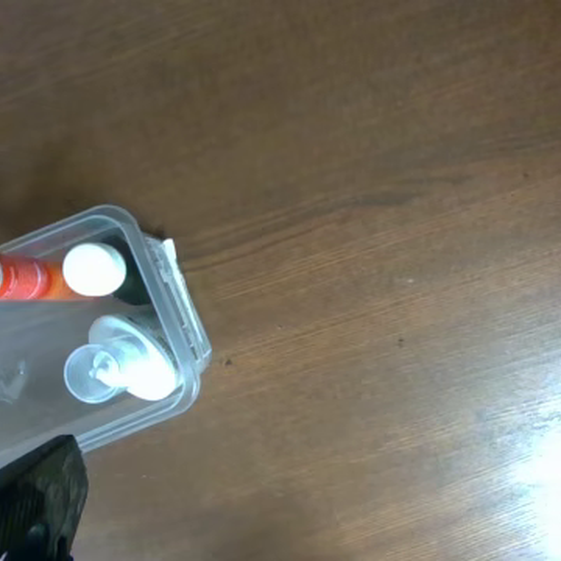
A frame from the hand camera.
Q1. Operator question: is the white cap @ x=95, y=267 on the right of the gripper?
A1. No.

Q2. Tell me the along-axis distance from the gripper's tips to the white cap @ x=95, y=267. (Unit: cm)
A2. 18.6 centimeters.

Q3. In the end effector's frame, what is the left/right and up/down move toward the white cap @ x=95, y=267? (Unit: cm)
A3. Left by 11.9 centimeters; down by 4.0 centimeters.

